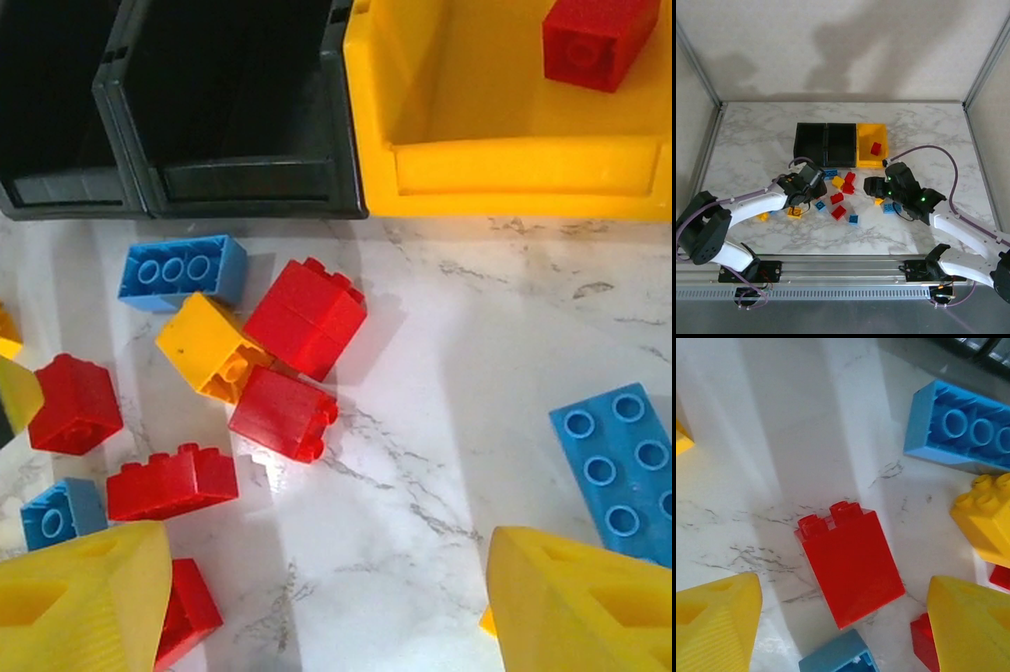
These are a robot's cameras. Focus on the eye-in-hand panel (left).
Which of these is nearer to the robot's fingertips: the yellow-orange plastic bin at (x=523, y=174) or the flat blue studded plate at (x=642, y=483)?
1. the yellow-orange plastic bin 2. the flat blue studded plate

2

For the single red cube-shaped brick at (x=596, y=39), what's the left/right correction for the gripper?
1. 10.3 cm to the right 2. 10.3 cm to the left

1

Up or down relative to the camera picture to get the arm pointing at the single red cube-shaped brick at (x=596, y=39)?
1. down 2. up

2

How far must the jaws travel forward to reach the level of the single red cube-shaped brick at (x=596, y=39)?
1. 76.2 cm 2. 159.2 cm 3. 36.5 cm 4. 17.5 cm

4

